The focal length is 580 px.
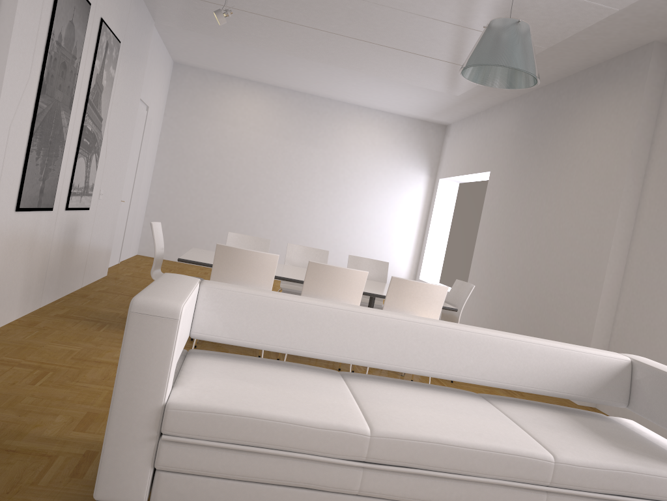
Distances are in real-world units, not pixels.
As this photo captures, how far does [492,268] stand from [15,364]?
5999mm

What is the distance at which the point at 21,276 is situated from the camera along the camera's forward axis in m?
4.53

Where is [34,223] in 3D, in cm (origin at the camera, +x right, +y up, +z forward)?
(-237, 12, 459)

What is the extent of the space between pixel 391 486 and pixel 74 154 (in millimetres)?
4348

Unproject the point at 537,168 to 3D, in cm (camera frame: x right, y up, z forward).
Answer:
(254, 87, 718)

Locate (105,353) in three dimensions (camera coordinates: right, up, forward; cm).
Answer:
(-164, -83, 417)

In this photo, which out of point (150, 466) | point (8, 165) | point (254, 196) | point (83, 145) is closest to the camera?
point (150, 466)

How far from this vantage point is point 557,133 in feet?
22.5

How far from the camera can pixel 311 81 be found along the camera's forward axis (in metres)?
9.67

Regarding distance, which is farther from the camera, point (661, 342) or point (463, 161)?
point (463, 161)

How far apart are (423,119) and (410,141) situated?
0.47 metres

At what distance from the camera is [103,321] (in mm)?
5060

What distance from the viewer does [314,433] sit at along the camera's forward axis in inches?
82.9

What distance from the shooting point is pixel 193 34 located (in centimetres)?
830

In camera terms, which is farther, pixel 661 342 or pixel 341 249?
pixel 341 249

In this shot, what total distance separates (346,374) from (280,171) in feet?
26.7

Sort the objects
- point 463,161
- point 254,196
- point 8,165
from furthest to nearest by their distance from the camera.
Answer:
point 254,196
point 463,161
point 8,165

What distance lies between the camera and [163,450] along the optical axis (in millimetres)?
2036

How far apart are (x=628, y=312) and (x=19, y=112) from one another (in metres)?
5.27

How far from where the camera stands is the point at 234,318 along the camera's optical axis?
2.67m

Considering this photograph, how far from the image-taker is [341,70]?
8644 mm

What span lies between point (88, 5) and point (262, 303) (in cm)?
350

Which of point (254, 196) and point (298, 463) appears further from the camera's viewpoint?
point (254, 196)
